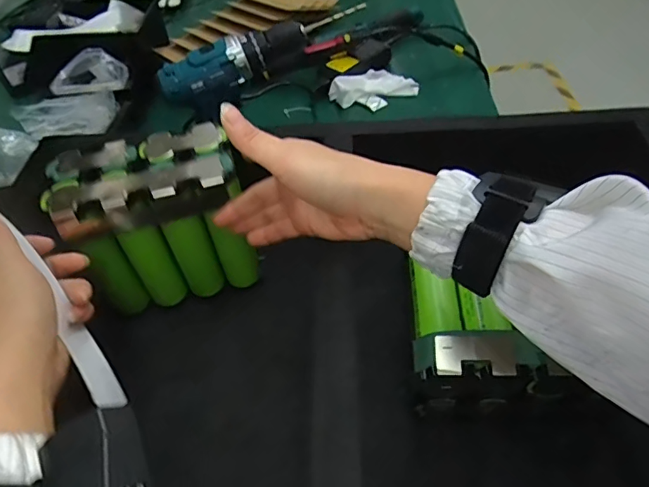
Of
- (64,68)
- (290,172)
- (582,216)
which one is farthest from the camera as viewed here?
(64,68)

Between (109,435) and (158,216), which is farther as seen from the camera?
(158,216)

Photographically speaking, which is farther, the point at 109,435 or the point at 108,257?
the point at 108,257

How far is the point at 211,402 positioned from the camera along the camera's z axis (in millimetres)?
381

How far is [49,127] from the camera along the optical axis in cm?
77.5

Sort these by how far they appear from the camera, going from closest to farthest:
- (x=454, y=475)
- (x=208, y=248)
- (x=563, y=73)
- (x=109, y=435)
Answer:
(x=109, y=435)
(x=454, y=475)
(x=208, y=248)
(x=563, y=73)

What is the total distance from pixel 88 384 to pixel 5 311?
0.078 m

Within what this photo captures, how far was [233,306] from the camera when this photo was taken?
0.442 metres

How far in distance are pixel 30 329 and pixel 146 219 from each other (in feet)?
0.484

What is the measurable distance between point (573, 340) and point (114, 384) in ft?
0.891

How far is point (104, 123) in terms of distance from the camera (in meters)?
0.778

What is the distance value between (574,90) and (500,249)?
2210 millimetres

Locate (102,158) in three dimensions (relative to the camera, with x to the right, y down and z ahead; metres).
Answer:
(-0.167, -0.064, 0.379)

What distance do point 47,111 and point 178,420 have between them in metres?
0.597

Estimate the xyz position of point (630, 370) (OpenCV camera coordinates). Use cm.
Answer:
(13.5, 5.6, 22.1)

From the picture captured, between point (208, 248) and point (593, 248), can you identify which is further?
point (208, 248)

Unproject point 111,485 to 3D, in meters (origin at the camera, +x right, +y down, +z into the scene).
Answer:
(-0.076, 0.086, 0.179)

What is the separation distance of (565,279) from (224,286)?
0.315 m

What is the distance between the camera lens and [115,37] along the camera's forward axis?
0.824m

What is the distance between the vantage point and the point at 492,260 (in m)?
0.254

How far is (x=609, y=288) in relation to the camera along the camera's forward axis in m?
0.211

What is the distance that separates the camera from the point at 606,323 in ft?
0.711

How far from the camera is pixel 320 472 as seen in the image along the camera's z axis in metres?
0.255
